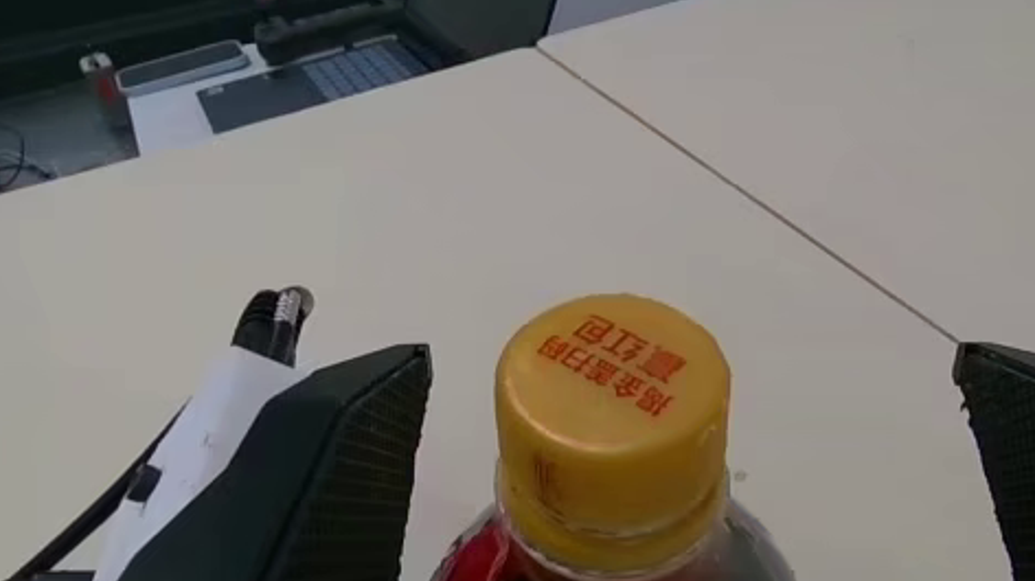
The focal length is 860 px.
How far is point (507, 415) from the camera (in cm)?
9.4
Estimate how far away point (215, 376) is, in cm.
12.6
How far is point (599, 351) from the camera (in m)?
0.097
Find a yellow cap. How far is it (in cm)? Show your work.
Position in the image: (612, 382)
Edge pixels: (612, 297), (612, 571)
Span in the image = 571 - 297 = 274 px
True span: about 3.2 cm
Depth = focal length * true span / span in the image = 860 * 3.2 / 274 = 10.0 cm
